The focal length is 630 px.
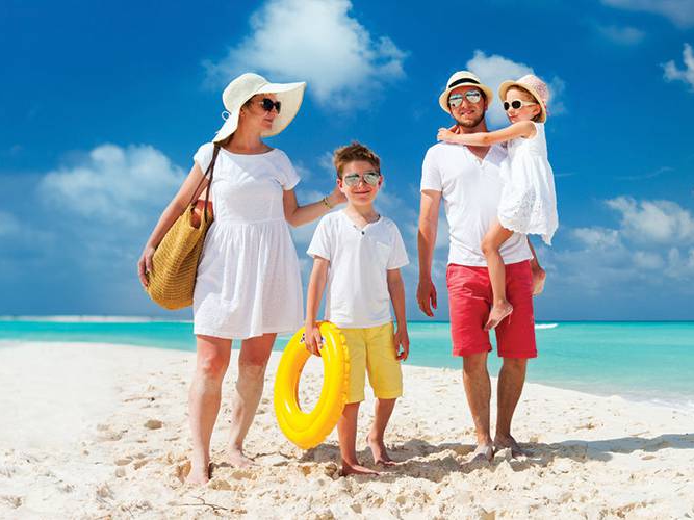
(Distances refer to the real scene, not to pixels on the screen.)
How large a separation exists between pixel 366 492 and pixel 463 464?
771 mm

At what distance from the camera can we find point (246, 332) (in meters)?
3.50

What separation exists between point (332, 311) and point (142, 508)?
132 centimetres

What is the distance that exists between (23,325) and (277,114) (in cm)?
4003

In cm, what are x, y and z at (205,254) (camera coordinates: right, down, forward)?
(-80, -3, 356)

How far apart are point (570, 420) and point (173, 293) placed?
3.18m

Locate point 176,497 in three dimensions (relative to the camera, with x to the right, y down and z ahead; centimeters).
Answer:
(-85, 118, 314)

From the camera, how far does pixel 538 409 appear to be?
537 centimetres

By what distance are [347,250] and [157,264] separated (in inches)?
42.9

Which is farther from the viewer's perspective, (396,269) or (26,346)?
(26,346)

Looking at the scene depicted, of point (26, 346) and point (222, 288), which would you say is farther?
point (26, 346)

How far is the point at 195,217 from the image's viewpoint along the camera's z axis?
3.60 metres

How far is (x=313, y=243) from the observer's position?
3.41 meters

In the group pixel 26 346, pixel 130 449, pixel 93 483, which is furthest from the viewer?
pixel 26 346

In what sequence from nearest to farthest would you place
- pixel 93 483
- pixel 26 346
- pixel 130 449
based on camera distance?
pixel 93 483 < pixel 130 449 < pixel 26 346

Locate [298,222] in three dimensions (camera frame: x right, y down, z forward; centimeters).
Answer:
(-29, -23, 376)

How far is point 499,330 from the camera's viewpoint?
3653mm

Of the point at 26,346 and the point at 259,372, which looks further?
the point at 26,346

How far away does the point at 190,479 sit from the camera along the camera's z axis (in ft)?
11.1

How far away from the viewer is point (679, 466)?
347 centimetres

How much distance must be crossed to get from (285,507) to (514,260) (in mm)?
1808

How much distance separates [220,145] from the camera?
3.63 metres

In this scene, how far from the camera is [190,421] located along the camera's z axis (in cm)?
350
